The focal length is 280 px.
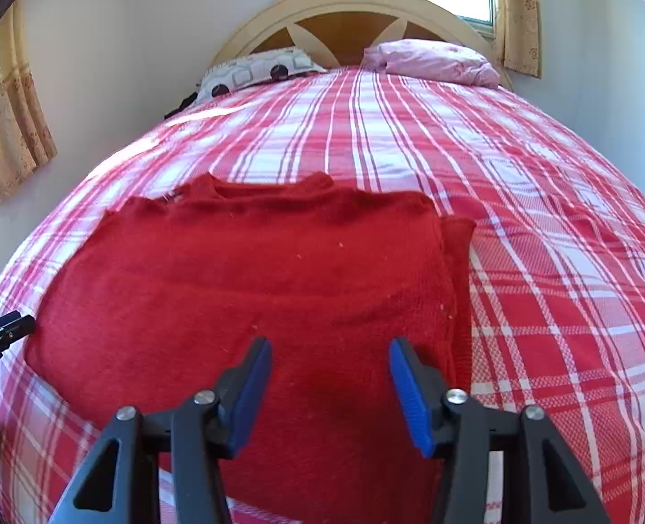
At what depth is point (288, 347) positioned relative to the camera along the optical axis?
0.465ft

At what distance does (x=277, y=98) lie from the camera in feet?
2.360

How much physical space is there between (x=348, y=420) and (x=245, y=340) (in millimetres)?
72

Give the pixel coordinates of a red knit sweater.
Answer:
(255, 290)

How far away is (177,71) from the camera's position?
1.395 meters

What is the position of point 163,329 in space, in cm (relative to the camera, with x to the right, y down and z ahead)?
(-10.5, 4.3, 15.8)

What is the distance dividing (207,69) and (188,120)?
107.9 cm

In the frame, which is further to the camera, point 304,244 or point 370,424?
point 304,244

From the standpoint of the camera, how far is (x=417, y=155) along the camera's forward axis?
0.339 meters

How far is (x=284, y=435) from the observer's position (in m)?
0.110

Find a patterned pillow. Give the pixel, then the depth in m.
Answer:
(255, 69), 1.007 m

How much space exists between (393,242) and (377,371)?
0.329ft

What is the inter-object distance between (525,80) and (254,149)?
1784mm

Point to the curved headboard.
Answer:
(350, 4)

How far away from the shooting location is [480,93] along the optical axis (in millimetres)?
744

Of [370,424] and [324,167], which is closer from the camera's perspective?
[370,424]

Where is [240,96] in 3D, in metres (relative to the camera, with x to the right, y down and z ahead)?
(-0.320, -0.651, 0.919)

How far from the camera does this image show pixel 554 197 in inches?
10.19

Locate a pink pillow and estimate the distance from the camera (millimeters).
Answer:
(433, 61), 861 millimeters

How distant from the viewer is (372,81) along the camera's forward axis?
32.20 inches
